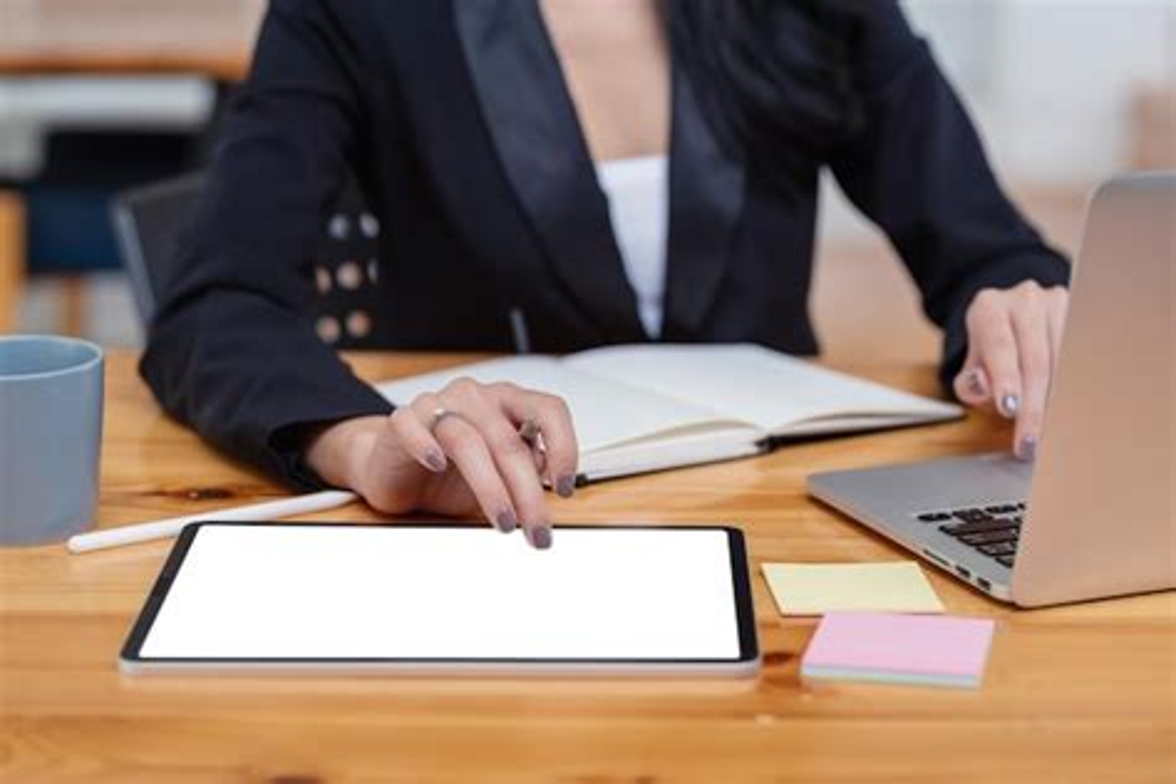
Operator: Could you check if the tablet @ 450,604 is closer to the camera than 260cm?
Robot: Yes.
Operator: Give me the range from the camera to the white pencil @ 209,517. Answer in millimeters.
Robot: From the viewpoint of this photo, the white pencil @ 209,517 is 1312mm away.
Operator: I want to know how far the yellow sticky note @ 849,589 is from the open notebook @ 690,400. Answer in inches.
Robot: The distance of the yellow sticky note @ 849,589 from the open notebook @ 690,400 is about 10.9in.
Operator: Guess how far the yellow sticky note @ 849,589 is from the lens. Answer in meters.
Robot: From the viewpoint of this photo, the yellow sticky note @ 849,589 is 1.222m away.
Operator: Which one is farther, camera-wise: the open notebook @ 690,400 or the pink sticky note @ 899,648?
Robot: Looking at the open notebook @ 690,400 and the pink sticky note @ 899,648, the one further back is the open notebook.
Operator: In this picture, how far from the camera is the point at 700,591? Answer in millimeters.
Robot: From the viewpoint of this photo, the point at 700,591 is 1210mm away.
